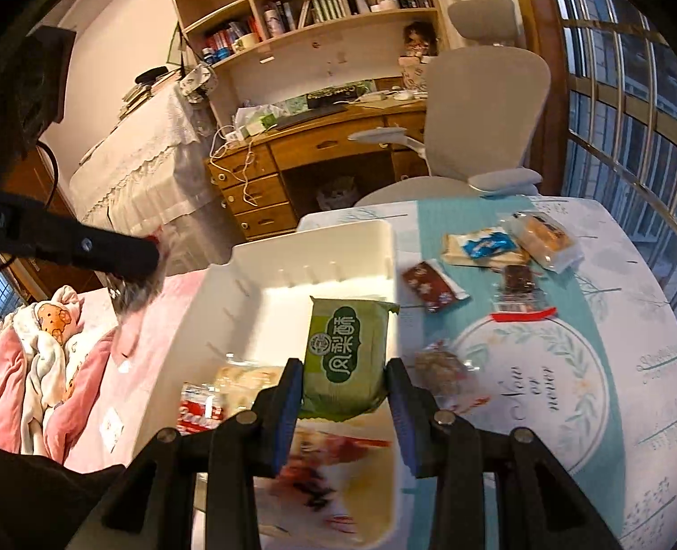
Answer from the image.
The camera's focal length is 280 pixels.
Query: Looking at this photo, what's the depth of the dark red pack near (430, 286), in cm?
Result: Close to 32.0 cm.
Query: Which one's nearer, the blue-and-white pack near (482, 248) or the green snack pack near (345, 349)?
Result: It's the green snack pack.
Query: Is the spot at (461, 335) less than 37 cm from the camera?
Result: Yes
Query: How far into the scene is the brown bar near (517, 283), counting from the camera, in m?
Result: Estimated at 0.286 m.
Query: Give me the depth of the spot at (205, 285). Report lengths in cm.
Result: It's about 33.5 cm away.
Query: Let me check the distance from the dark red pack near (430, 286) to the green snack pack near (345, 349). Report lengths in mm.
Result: About 230 mm apart.
